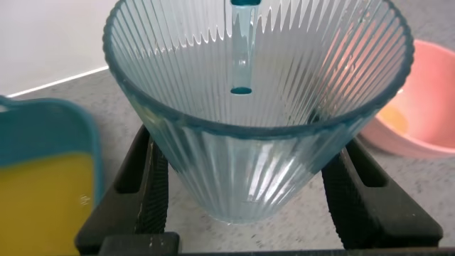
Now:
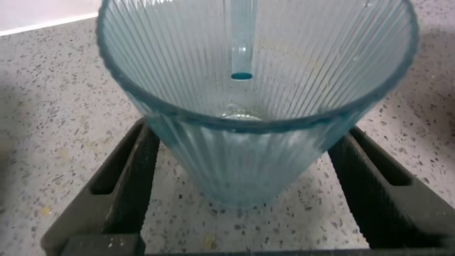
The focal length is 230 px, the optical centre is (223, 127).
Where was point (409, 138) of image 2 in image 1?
hidden
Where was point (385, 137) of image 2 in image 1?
hidden
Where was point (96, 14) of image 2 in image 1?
hidden
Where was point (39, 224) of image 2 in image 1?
hidden
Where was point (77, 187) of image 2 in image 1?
hidden
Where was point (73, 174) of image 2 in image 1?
hidden
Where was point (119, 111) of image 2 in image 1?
hidden
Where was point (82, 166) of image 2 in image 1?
hidden
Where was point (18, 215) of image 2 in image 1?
hidden
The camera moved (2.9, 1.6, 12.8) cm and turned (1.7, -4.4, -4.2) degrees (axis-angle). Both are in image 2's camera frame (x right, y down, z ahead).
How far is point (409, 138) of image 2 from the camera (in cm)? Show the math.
Same point in image 1: hidden, so can't triangulate
Estimated depth ≈ 15.6 cm
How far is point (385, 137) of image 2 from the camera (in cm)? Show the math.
Same point in image 1: hidden, so can't triangulate
Estimated depth ≈ 15.7 cm
